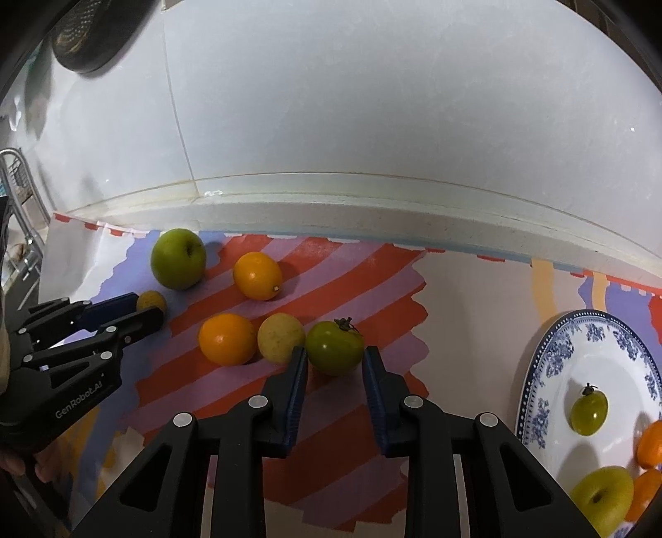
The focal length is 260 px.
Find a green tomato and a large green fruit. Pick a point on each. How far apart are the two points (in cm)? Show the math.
Green tomato: pixel (334, 346), depth ≈ 11.3 cm
Large green fruit: pixel (178, 253), depth ≈ 16.0 cm
Difference in the image plane ≈ 12.4 cm
Depth difference = 16.0 − 11.3 = 4.7 cm
Distance = √(difference in the image plane² + depth difference²) = √(12.4² + 4.7²) = 13.3 cm
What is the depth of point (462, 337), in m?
0.143
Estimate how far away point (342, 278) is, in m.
0.181
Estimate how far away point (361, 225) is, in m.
0.188
